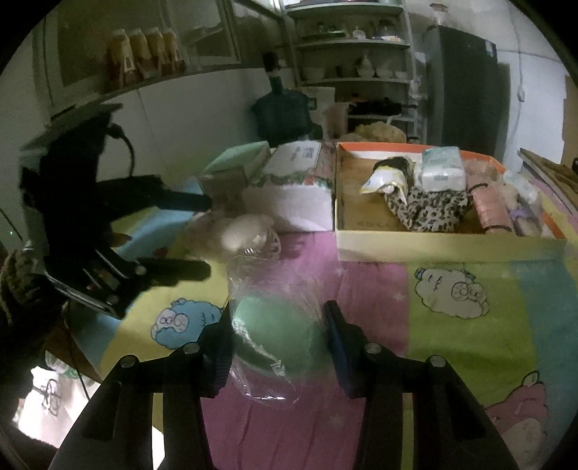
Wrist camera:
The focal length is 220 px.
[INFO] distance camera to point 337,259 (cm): 18.6
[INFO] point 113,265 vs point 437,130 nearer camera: point 113,265
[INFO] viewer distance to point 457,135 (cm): 121.4
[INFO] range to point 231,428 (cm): 10.0
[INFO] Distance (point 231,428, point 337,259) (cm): 15.4
